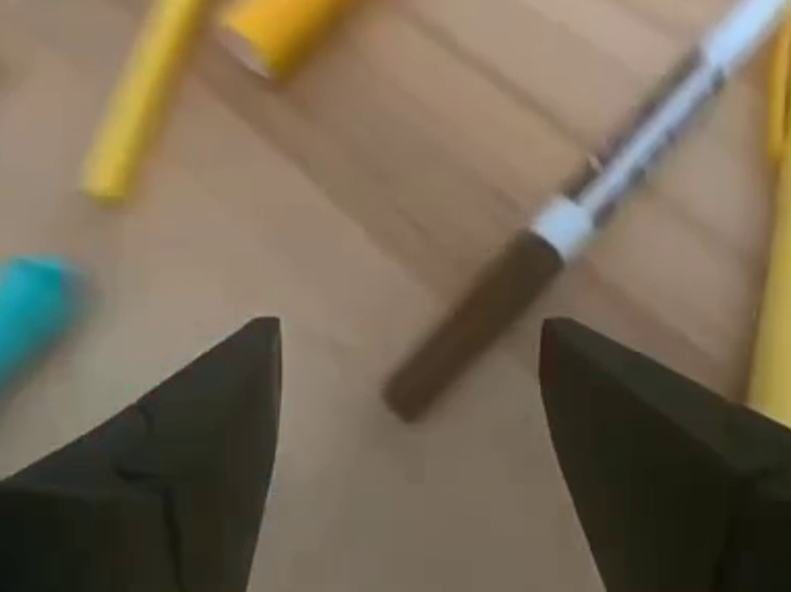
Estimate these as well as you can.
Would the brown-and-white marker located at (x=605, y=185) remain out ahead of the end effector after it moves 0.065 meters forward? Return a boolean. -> false
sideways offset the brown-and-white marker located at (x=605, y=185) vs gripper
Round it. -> right: 2 inches
